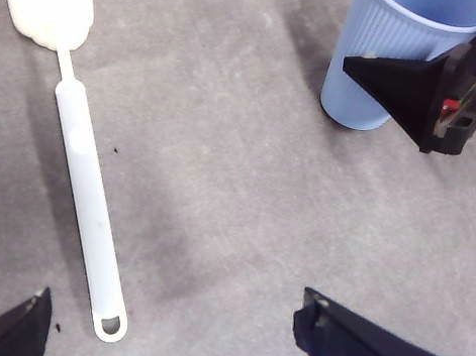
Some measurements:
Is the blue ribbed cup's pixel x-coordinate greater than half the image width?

yes

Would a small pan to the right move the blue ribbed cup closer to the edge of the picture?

no

